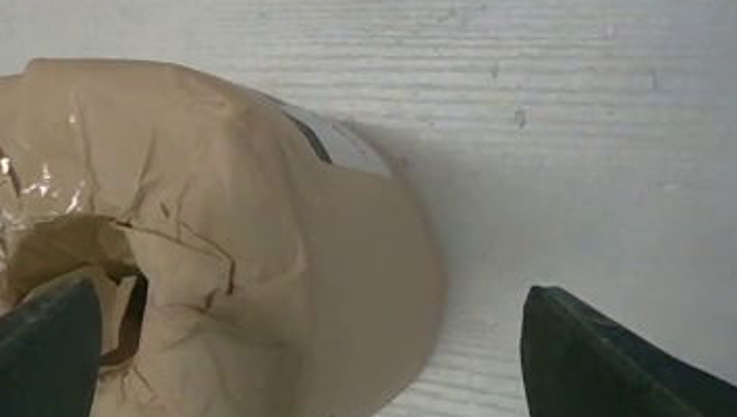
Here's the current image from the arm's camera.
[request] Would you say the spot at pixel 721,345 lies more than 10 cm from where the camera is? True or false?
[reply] True
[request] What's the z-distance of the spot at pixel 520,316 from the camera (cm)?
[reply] 27.1 cm
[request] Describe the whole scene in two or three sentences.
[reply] A rounded object wrapped in creased brown paper fills the left side of the view, with a hole in its end and a white label on its side. It rests on a light grey or whitish surface with faint streaks. Two dark gripper fingers poke in from the lower corners.
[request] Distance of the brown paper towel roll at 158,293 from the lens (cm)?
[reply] 17.4 cm
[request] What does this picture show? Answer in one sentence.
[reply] A roll-shaped item wrapped in brown paper lies on a pale, streaked surface, with two dark gripper fingers reaching in from the bottom of the frame.
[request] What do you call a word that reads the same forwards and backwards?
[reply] A word that reads the same in both directions is called a palindrome.
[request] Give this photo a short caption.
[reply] Brown paper-wrapped roll between gripper fingers
